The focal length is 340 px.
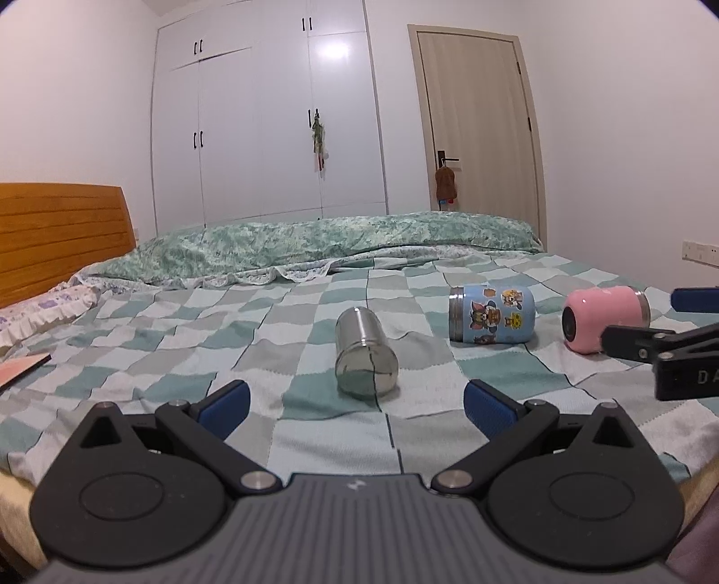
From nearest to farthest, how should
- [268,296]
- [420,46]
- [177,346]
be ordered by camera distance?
[177,346] < [268,296] < [420,46]

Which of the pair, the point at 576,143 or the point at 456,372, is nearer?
the point at 456,372

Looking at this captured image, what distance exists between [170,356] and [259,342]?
0.520 feet

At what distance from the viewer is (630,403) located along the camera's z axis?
0.22 m

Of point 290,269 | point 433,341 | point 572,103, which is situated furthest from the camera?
point 572,103

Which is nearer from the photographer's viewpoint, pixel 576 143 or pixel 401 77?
pixel 576 143

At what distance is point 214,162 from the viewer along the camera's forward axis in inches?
82.67

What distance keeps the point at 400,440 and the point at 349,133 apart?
2213mm

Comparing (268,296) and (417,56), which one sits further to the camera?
(417,56)

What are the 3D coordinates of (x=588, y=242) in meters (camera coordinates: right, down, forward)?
(1.514, -0.374, 1.807)

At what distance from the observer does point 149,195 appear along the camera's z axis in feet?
6.86

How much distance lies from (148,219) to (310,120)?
1.37 meters

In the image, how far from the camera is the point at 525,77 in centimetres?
196.5

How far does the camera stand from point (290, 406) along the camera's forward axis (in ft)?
1.05

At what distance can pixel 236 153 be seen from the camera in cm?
209.0

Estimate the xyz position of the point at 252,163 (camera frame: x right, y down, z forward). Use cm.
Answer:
(-73.1, -94.1, 211.3)

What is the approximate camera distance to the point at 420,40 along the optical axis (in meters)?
1.91

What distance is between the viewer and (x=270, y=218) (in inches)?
86.96

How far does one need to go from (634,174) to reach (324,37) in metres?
2.22

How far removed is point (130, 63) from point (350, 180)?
1.96 meters

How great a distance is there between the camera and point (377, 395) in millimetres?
337

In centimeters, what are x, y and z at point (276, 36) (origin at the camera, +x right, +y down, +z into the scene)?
(-60.4, -195.3, 186.9)

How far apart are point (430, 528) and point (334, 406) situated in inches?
10.76
